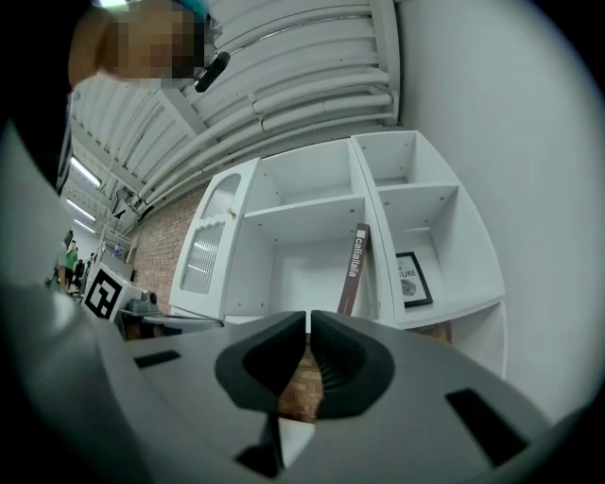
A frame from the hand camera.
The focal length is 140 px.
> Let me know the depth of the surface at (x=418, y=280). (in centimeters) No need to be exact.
roughly 40 centimeters
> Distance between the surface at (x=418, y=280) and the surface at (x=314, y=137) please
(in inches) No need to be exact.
roughly 50 inches
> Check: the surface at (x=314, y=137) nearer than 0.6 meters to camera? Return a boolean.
false
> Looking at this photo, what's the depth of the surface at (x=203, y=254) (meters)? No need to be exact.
roughly 0.44 meters
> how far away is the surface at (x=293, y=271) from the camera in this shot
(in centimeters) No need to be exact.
roughly 58 centimeters
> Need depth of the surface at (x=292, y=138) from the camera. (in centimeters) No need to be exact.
roughly 109 centimeters
